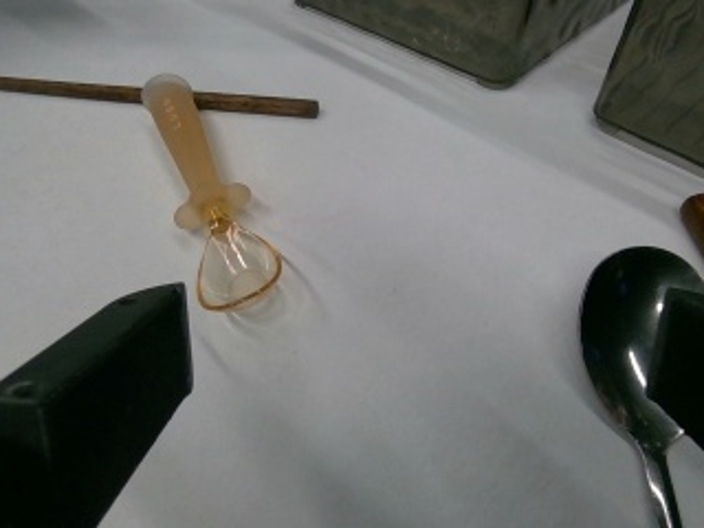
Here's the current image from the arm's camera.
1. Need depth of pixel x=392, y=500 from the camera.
around 0.112m
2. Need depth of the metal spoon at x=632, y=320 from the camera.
around 0.120m
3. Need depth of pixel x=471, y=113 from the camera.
around 0.199m
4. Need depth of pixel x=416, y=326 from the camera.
around 0.140m
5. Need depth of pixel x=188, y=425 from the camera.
around 0.127m
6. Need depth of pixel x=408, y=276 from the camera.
around 0.151m
